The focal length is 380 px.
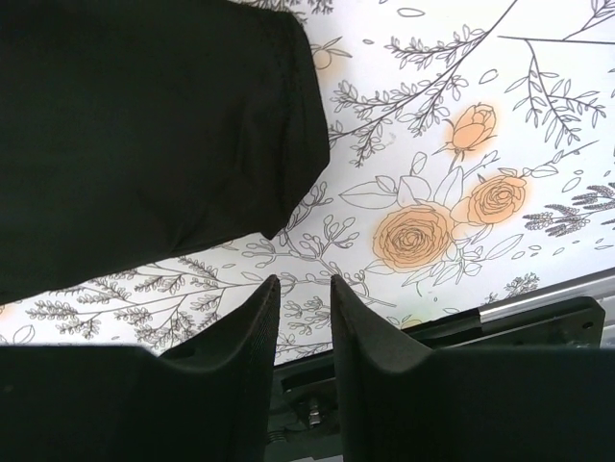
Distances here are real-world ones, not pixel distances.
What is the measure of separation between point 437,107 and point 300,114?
0.181 feet

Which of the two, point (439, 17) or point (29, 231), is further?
point (29, 231)

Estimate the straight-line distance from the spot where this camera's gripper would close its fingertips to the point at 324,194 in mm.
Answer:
41

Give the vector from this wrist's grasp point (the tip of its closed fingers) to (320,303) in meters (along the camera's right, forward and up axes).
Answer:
(0.008, 0.056, -0.018)

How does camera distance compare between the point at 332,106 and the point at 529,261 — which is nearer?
the point at 332,106

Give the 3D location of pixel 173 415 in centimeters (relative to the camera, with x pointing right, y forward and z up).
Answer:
(-1.6, 4.5, -2.2)

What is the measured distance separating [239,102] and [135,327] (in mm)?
143

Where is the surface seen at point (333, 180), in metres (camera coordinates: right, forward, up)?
(0.011, 0.162, 0.023)

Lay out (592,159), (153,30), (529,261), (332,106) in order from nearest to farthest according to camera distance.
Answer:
(153,30) → (332,106) → (592,159) → (529,261)

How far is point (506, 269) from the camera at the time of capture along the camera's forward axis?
0.657 feet

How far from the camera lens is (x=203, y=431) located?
0.056m

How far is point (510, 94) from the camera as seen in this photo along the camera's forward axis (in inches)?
5.70

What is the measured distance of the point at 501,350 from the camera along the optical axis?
34 mm

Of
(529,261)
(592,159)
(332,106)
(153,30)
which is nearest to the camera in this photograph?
(153,30)

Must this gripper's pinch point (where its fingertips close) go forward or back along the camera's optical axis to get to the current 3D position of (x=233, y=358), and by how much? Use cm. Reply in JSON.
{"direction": "back", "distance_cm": 7.8}

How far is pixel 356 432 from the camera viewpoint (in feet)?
0.236

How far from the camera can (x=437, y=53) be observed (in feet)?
0.441

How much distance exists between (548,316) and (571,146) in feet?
0.359

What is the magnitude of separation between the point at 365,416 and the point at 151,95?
12.1cm

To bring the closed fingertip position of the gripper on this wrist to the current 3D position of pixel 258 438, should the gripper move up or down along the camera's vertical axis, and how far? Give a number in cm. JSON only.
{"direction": "down", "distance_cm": 3.0}

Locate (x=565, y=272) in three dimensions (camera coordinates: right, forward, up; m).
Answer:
(0.141, 0.205, -0.021)

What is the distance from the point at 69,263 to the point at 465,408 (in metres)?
0.182

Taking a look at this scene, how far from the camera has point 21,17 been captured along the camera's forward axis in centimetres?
11.4

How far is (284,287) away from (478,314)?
11.7 cm

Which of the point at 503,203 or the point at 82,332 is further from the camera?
the point at 82,332

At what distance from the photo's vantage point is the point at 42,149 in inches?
5.60

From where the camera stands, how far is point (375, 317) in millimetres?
102
